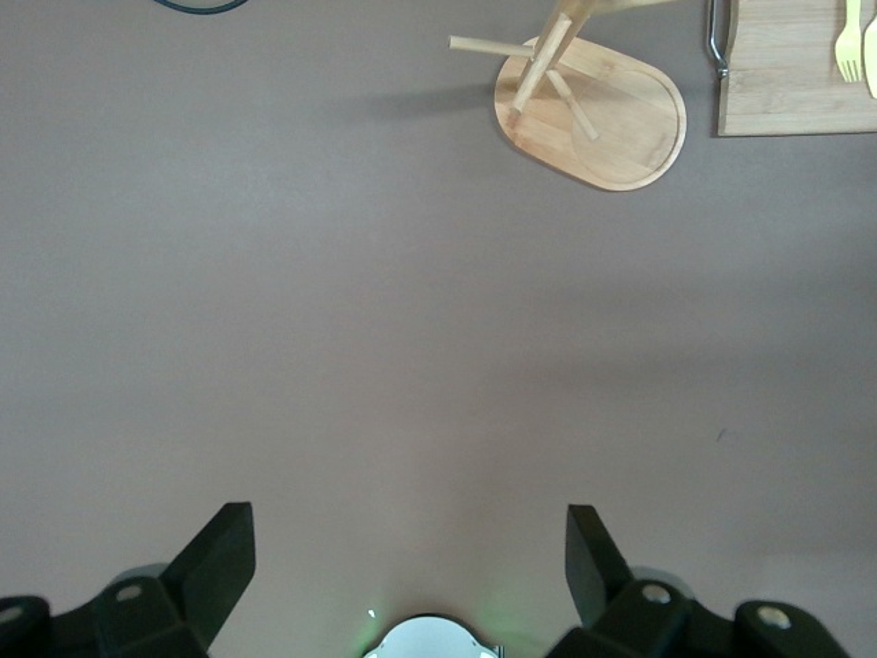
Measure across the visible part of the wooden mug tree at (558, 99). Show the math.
Actual size ~ 19.6 cm
Opposite edges: (495, 109), (673, 83)
Size in pixels = sqrt((673 - 495)**2 + (109 - 83)**2) = 180 px
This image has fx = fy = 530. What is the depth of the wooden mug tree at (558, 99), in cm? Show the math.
Depth = focal length * actual size / size in pixels = 530 * 19.6 / 180 = 57.7 cm
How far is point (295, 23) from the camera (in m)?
0.58
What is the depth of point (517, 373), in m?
0.66
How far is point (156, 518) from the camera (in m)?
0.70
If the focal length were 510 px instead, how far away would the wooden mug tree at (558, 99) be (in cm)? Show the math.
Depth = focal length * actual size / size in pixels = 510 * 19.6 / 180 = 55.5 cm
